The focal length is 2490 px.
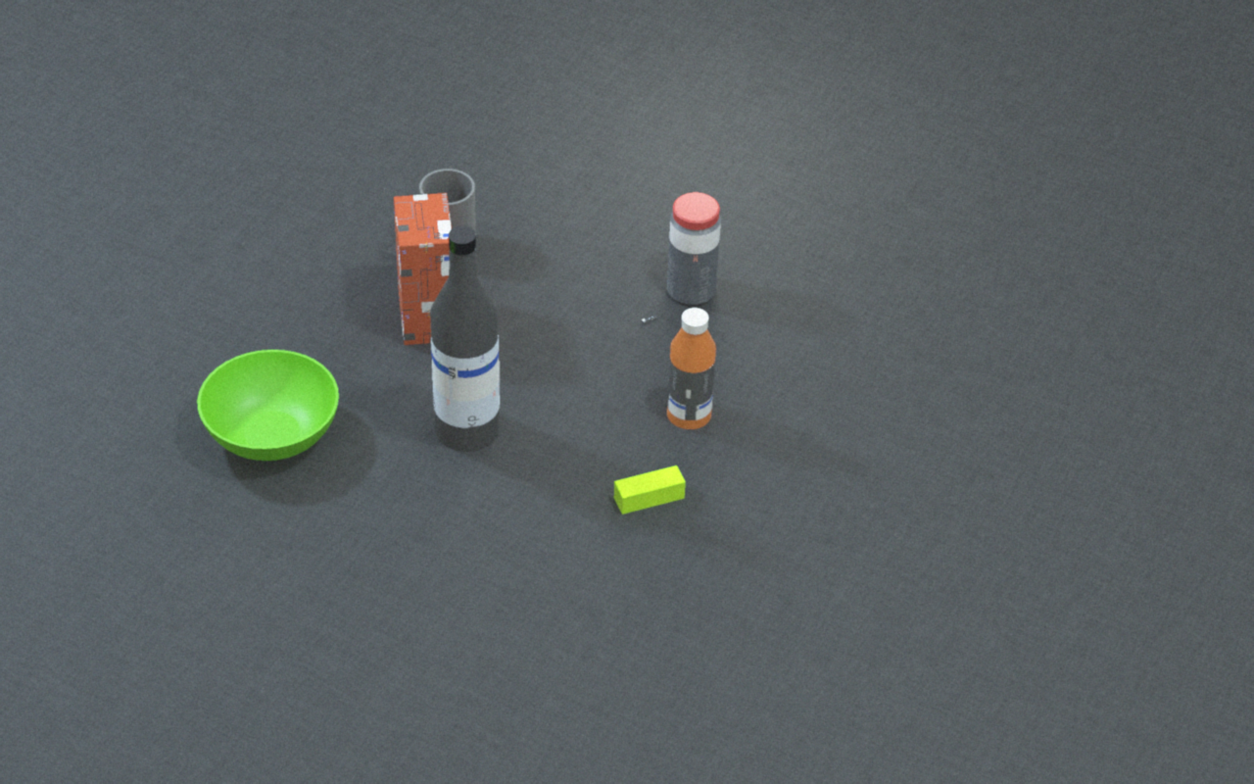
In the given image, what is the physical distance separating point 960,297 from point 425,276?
67.4 cm

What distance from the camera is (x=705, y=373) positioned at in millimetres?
2871

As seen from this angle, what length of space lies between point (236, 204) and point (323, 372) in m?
0.392

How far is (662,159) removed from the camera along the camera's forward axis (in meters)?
3.282

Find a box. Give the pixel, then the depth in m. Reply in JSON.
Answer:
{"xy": [420, 260], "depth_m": 2.925}

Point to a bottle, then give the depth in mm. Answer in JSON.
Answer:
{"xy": [464, 352], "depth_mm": 2781}

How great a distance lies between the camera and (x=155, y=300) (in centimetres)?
306.3

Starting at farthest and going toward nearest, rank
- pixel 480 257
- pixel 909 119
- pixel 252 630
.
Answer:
pixel 909 119 > pixel 480 257 > pixel 252 630

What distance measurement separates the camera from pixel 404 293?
9.704 ft

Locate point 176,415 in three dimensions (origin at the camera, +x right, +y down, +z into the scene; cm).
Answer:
(-52.9, 2.7, 292.4)

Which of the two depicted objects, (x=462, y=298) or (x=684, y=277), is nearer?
(x=462, y=298)

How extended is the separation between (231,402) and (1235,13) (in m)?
1.573

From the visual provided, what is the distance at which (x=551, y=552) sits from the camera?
278.6 centimetres

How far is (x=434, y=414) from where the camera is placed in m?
2.894

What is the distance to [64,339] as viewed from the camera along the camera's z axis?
118.48 inches

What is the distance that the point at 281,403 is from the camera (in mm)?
2933

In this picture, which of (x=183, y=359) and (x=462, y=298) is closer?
(x=462, y=298)

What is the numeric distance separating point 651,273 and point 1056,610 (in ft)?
2.291

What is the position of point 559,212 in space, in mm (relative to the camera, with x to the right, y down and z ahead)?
(-86, -231, 3201)
